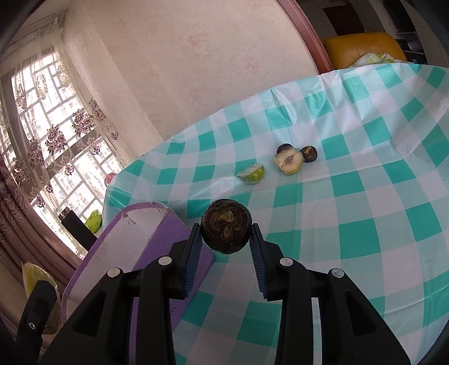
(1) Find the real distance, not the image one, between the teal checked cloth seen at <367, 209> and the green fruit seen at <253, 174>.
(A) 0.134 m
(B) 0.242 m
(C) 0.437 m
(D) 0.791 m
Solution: B
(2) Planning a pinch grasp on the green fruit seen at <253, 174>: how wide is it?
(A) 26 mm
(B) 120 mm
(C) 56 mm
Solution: C
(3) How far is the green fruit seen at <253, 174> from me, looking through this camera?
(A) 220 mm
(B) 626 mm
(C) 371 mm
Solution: C
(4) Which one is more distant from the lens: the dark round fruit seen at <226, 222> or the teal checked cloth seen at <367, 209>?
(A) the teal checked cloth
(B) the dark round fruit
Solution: A
